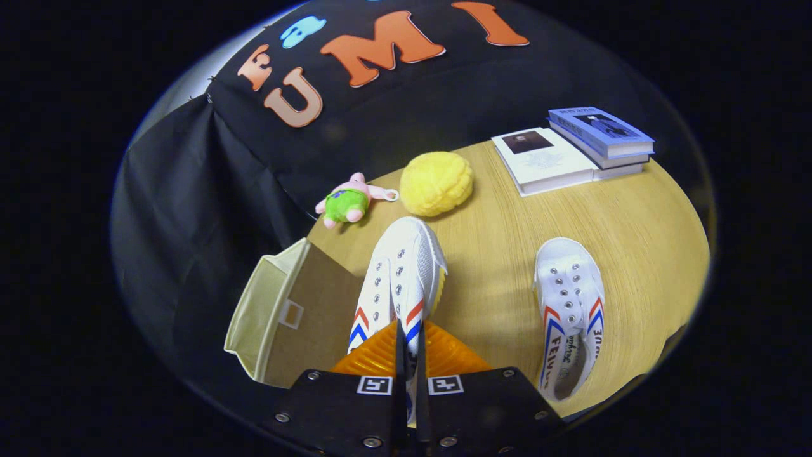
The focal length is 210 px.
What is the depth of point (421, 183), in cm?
37.9
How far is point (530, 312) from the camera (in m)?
0.220
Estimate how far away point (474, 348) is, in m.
0.224
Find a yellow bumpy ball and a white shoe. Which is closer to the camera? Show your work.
Yellow bumpy ball: at (438, 175), depth ≈ 36.9 cm
White shoe: at (568, 283), depth ≈ 17.8 cm
Compare the depths: 17.8 < 36.9
Closer: white shoe
